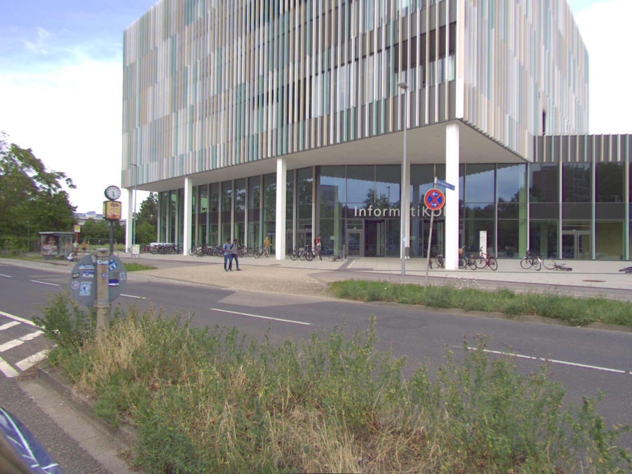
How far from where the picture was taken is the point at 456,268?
71.0 feet

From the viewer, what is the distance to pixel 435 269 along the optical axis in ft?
73.9

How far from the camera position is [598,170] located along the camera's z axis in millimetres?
31014

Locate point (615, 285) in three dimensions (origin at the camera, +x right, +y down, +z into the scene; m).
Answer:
(10.52, 1.66, 13.47)

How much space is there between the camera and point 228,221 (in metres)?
43.7

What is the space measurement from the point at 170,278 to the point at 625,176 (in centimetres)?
3445

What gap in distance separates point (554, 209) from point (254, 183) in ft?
98.3

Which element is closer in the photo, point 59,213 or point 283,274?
point 283,274

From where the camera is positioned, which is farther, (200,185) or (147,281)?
(200,185)

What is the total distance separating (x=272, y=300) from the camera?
1151 cm

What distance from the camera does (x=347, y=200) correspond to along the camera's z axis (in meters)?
34.3

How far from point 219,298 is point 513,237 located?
47440 mm

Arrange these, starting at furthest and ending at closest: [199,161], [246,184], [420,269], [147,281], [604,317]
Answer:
[246,184] > [199,161] > [420,269] > [147,281] > [604,317]

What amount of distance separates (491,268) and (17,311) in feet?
71.9

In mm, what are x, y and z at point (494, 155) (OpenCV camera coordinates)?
(13514, -6027, 29311)

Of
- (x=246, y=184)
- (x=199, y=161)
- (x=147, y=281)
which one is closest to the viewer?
(x=147, y=281)

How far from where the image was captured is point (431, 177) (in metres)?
39.3

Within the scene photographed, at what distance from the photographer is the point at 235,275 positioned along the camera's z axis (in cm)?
1979

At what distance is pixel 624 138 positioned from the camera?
3064 cm

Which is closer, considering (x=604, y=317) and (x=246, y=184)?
(x=604, y=317)

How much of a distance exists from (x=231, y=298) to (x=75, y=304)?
12.8 feet

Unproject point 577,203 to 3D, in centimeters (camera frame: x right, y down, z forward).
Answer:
(2122, -267, 3116)

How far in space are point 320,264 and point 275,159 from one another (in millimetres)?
10581
